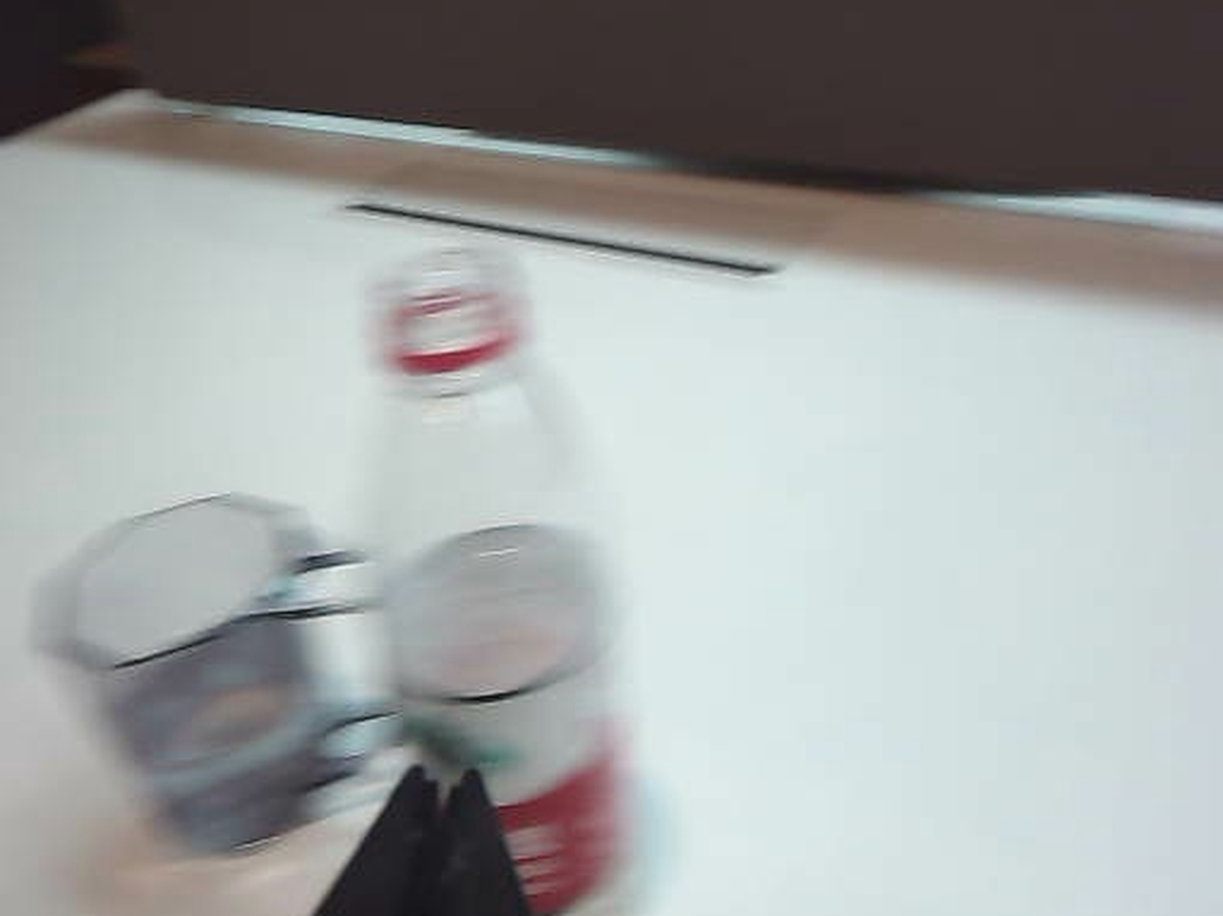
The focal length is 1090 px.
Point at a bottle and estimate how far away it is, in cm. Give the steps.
Pixel: (502, 622)
Endpoints: (389, 625), (605, 595)
Size in the image = √((605 − 389)² + (625 − 595)²) = 218 px
True size ≈ 5.4 cm
Distance = focal length × true size / size in the image = 1090 × 5.4 / 218 = 27.0 cm
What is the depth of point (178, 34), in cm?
106.7
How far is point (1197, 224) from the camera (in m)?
0.706
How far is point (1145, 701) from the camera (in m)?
0.401
